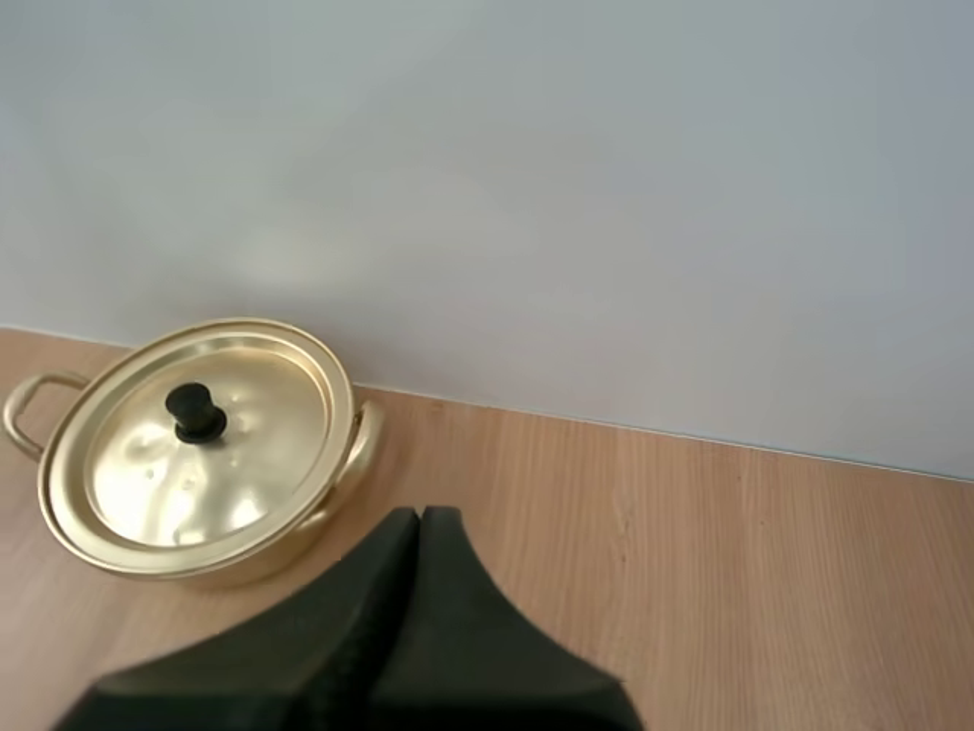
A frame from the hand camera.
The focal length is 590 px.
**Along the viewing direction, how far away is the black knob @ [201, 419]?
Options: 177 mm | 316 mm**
316 mm

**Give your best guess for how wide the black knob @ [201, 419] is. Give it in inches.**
0.8 in

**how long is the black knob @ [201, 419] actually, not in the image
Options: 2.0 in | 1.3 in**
1.3 in

